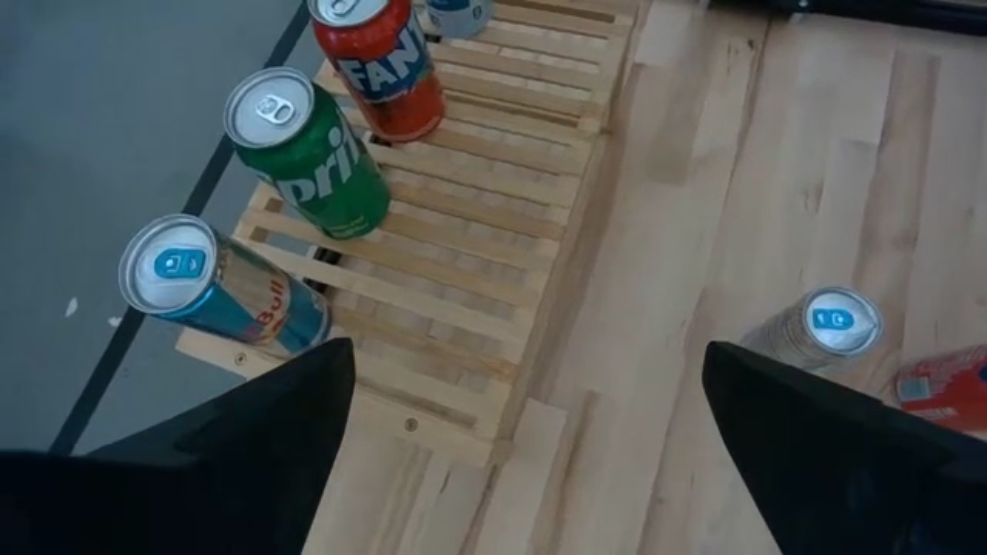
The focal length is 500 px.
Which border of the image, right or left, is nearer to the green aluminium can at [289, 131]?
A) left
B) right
A)
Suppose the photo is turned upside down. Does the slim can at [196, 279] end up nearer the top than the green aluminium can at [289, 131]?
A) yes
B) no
A)
